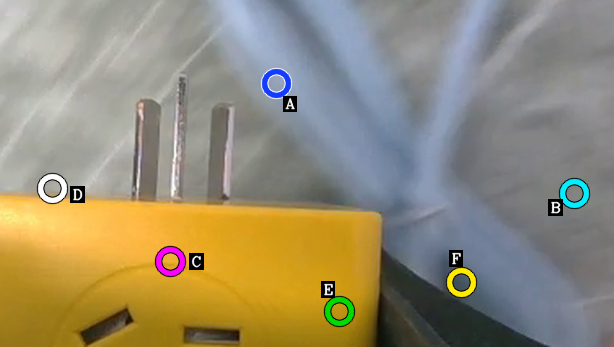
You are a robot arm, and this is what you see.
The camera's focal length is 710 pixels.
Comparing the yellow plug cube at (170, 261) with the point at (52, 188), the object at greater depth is the point at (52, 188).
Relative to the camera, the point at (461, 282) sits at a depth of 23.9 cm.
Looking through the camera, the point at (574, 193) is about 23.9 cm away.
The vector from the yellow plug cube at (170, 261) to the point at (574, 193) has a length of 17.8 cm.
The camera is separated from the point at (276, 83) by 22.7 cm.
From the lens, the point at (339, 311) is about 9.8 cm away.
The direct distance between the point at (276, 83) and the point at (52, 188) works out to 8.0 cm.
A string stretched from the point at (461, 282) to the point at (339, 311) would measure 14.9 cm.
